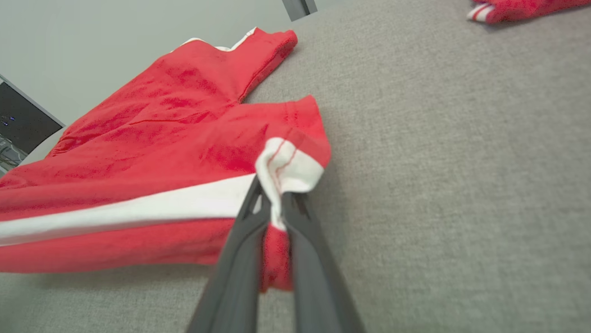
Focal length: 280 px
Distance from camera to the spot at [393, 35] minus distance to the spot at [80, 252]: what is it? (Unit: millimetres) A rough figure will do.
That's about 64 mm.

Distance from camera to the spot at [75, 58] minus distance to the spot at [436, 114]: what is it? (Unit: millimetres) A rough figure will do.
That's about 609 mm.

Distance from camera to the spot at [330, 56] minus distance to the spot at [347, 201]: what is it? (Unit: millimetres) A rough figure will do.
That's about 91 mm.

Looking at this photo, what's the depth of the spot at [547, 228]? (Unit: millimetres) A rough figure will do.
I'd say 104 mm.

Distance from the spot at [547, 228] to the spot at [393, 35]? (Unit: millimetres) A rough figure will do.
I'd say 170 mm.

How far are the spot at [330, 56] and the spot at [80, 252] from each other? (Unit: millimetres) A rough figure will do.
~226 mm

